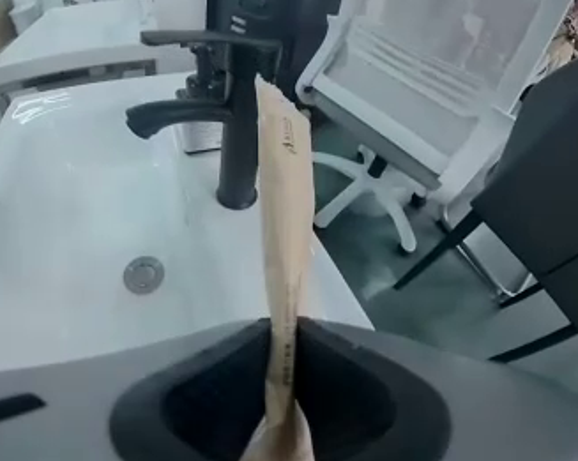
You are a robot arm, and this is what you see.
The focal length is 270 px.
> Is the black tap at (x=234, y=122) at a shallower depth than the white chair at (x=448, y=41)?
Yes.
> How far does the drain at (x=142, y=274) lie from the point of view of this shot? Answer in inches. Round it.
About 14 in.
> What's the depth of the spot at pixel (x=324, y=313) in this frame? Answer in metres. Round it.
About 0.24 m.
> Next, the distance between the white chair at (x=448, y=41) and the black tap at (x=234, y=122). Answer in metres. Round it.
About 0.45 m.
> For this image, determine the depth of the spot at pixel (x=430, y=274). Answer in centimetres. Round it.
About 85 cm.
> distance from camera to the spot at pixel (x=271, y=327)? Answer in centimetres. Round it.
About 11 cm.
